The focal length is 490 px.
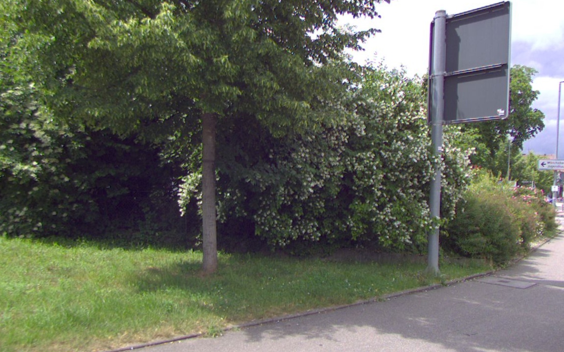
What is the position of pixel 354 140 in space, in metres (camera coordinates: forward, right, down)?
(10.16, 1.44, -0.69)

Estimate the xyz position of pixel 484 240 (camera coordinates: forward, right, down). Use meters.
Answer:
(10.41, 4.11, 1.28)

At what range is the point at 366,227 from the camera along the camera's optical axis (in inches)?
410

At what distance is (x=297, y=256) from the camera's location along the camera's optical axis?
1083cm

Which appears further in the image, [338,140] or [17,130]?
[17,130]

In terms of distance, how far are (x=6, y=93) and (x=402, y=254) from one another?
8941 mm

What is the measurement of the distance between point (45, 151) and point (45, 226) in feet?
5.55

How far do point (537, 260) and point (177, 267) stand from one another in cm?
878

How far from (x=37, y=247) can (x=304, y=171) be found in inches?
204

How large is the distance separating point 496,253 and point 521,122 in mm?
52299

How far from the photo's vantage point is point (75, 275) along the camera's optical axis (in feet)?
21.7

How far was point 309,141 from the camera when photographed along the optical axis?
29.6ft

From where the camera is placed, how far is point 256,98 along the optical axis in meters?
6.50

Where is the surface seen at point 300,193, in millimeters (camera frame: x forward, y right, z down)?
(9121, 326, 316)

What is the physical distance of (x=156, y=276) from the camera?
6898mm

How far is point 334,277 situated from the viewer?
7415 mm

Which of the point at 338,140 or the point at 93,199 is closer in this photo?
the point at 338,140

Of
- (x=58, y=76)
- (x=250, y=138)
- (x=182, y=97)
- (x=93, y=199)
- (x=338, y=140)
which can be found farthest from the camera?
(x=93, y=199)

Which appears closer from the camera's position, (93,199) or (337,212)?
(337,212)

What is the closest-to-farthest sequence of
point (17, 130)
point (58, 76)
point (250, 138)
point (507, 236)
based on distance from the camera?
point (58, 76) → point (250, 138) → point (17, 130) → point (507, 236)

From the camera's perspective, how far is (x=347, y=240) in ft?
35.4

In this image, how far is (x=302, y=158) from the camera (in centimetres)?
874

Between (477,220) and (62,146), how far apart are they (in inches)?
352
